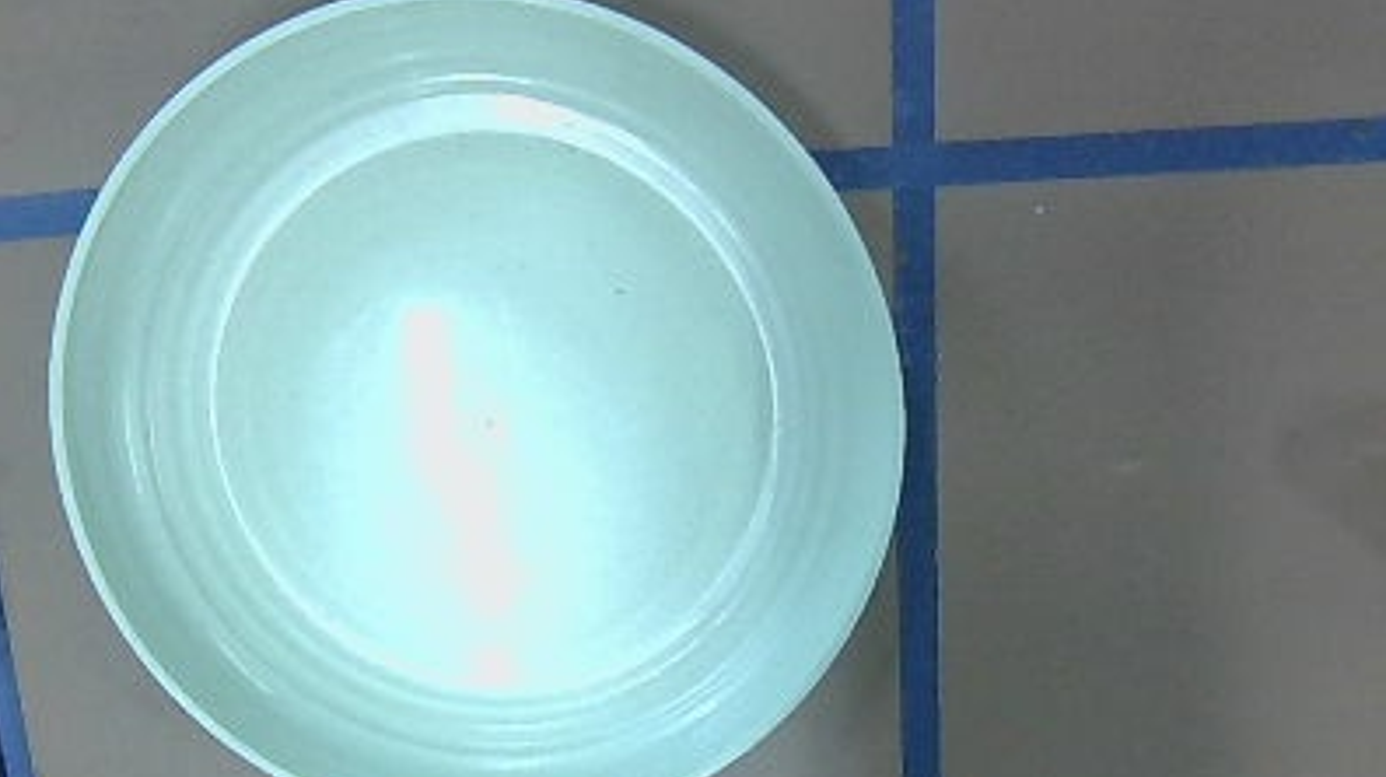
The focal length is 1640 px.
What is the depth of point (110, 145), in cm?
38.4
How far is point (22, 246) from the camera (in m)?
0.392
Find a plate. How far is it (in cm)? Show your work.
Pixel: (481, 404)
Endpoints: (50, 407), (901, 407)
Span in pixels = 901 − 50 = 851 px
Physical span ≈ 19.4 cm
Distance = focal length × physical span / span in pixels = 1640 × 19.4 / 851 = 37.4 cm
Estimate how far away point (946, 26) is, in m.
0.368
